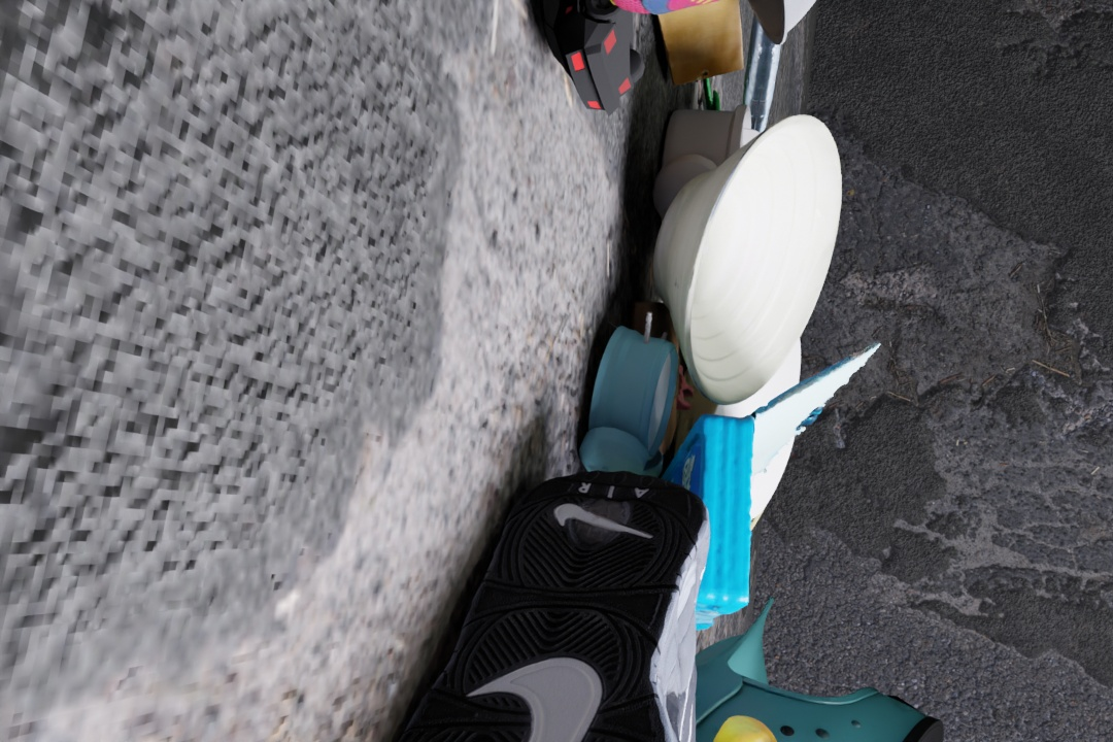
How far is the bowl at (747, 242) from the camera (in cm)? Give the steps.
Edges: (813, 115), (708, 399)
Real size ~ 18.3 cm
Size in pixels = sqrt((813 - 708)**2 + (399 - 115)**2) = 303 px
Focal length ~ 950 px
Distance from the camera = focal length * real size / size in pixels = 950 * 18.3 / 303 = 57.4 cm
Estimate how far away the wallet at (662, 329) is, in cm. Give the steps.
Edges: (636, 301), (669, 448)
Real size ~ 9.9 cm
Size in pixels = sqrt((669 - 636)**2 + (448 - 301)**2) = 151 px
Distance from the camera = focal length * real size / size in pixels = 950 * 9.9 / 151 = 62.3 cm
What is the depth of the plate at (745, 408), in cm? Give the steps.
Edges: (799, 341), (754, 526)
Real size ~ 15.5 cm
Size in pixels = sqrt((799 - 754)**2 + (526 - 341)**2) = 190 px
Distance from the camera = focal length * real size / size in pixels = 950 * 15.5 / 190 = 77.5 cm
